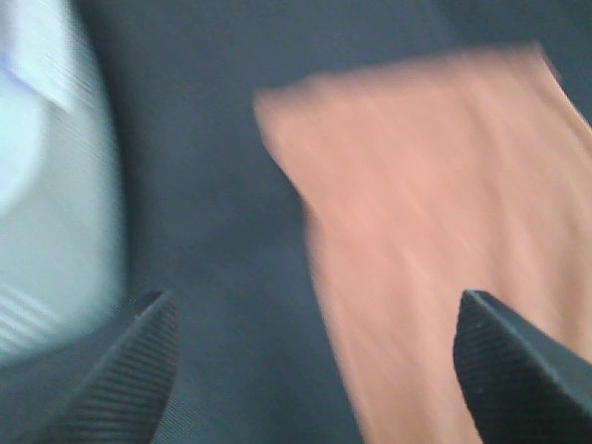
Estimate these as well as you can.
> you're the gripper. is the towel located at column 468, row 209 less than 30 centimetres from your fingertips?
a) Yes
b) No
b
